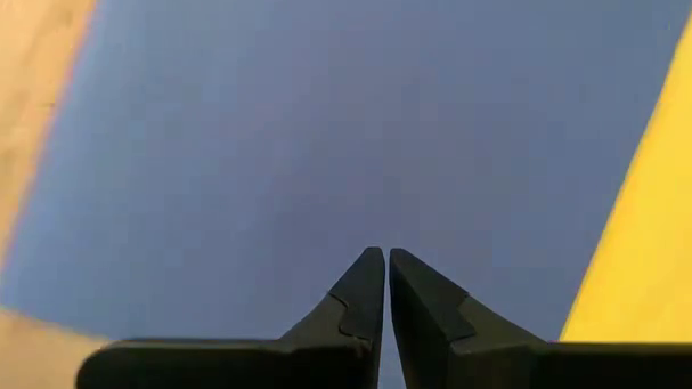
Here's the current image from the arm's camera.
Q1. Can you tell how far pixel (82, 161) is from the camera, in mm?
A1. About 144 mm

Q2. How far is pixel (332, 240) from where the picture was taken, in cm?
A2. About 15.6 cm

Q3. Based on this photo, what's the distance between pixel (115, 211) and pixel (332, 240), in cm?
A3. About 8.7 cm

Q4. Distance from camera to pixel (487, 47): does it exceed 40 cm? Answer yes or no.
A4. No

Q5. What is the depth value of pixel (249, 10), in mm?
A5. About 147 mm

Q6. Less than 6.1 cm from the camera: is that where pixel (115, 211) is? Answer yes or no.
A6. No

